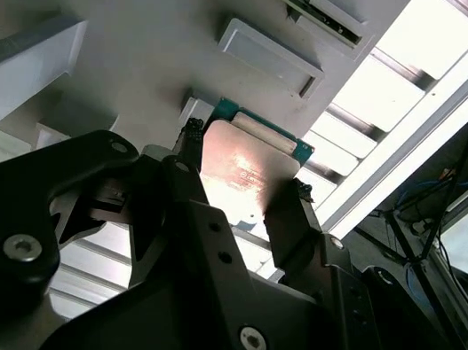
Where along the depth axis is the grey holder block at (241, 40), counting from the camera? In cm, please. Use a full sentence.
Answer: Looking through the camera, the grey holder block at (241, 40) is about 17.9 cm away.
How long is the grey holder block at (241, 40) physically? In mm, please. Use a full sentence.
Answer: The longest side of the grey holder block at (241, 40) is approximately 57 mm.
